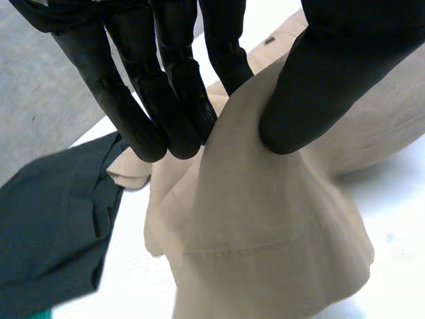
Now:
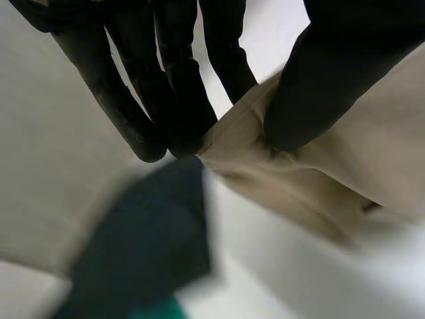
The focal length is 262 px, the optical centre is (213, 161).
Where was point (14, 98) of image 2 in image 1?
out of view
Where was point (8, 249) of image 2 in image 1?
out of view
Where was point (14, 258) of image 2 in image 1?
out of view
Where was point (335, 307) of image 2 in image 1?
out of view
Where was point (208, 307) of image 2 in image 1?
out of view
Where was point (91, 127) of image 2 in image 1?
[16, 96]
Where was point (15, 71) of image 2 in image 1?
out of view
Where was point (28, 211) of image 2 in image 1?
out of view
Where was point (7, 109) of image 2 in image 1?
out of view
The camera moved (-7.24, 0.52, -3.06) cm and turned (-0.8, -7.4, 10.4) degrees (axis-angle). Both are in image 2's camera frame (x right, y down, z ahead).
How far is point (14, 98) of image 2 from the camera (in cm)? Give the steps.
Same point in image 1: out of view, so can't triangulate
Depth by eye ≈ 55.5 cm
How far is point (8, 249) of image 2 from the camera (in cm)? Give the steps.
Same point in image 1: out of view, so can't triangulate
Depth by eye ≈ 61.7 cm
